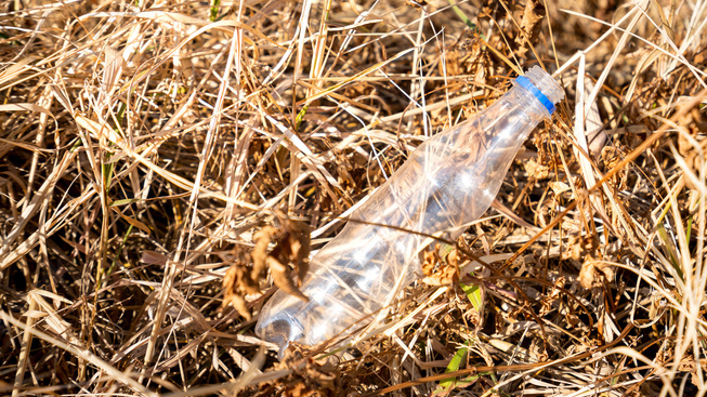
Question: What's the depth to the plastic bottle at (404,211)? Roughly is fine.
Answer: Approx. 332 mm

